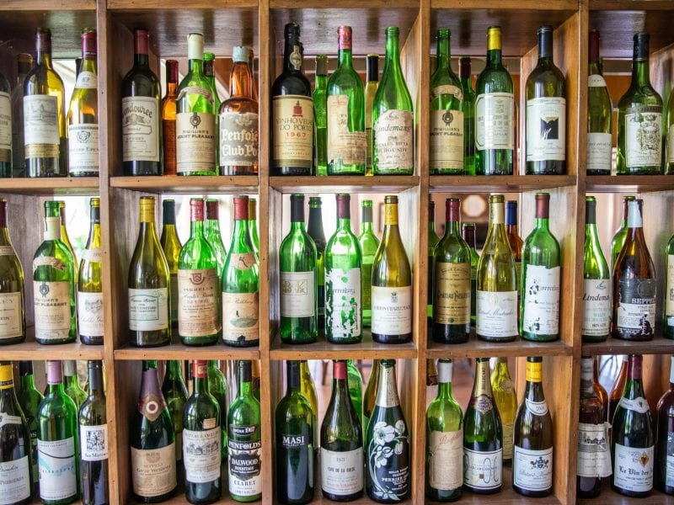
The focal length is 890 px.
Need to know how long the wine bottle at x=292, y=112 is before moving on.
[a] 0.15 m
[b] 0.30 m
[c] 0.60 m
b

How wide should I open the fingers to get around the wine label at x=292, y=130?
[a] 0.08 m
[b] 0.13 m
[c] 0.21 m
[d] 0.05 m
a

What length does the tall green bottle with long neck at x=297, y=280 have?
[a] 0.17 m
[b] 0.30 m
[c] 0.10 m
b

How wide does the hand have to open to take the tall green bottle with long neck at x=297, y=280?
[a] 0.02 m
[b] 0.13 m
[c] 0.07 m
[d] 0.04 m
c

